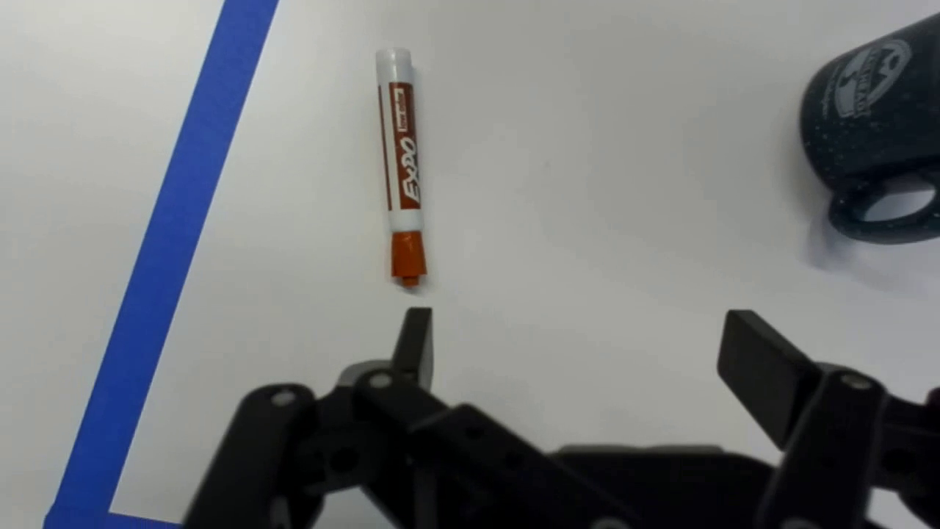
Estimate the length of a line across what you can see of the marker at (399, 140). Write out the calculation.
Real size: about 12.5 cm
Endpoints: (393, 48), (409, 290)
Size in pixels = sqrt((409 - 393)^2 + (290 - 48)^2) = 243 px
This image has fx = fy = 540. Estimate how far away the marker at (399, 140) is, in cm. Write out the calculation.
Distance from the camera = focal length * real size / size in pixels = 540 * 12.5 / 243 = 27.8 cm
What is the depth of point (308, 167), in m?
0.278
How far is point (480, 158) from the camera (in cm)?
29.7
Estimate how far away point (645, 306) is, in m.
0.321
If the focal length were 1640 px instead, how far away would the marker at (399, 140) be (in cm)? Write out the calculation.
Distance from the camera = focal length * real size / size in pixels = 1640 * 12.5 / 243 = 84.4 cm
